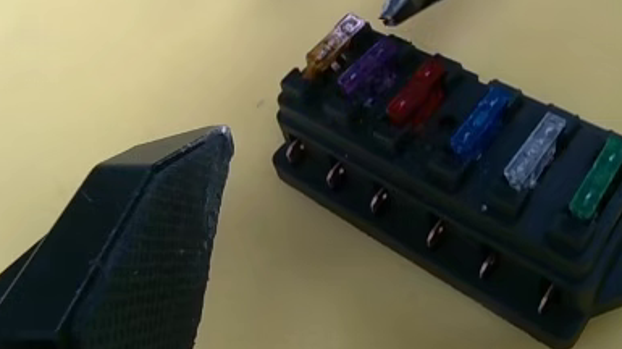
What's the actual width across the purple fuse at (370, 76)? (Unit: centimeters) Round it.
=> The purple fuse at (370, 76): about 1 cm.
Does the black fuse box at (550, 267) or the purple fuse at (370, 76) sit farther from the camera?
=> The more distant is the purple fuse.
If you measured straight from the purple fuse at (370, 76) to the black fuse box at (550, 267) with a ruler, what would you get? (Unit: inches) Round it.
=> It comes to 3 in.
